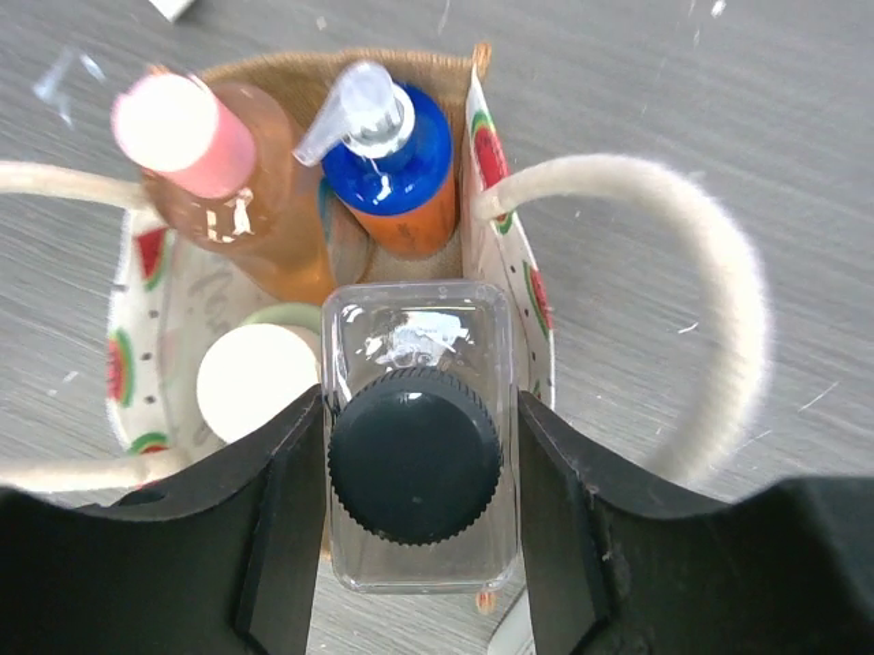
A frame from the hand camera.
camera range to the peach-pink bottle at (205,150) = 15.6 centimetres
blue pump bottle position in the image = (396,158)
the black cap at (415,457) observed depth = 10.5 centimetres
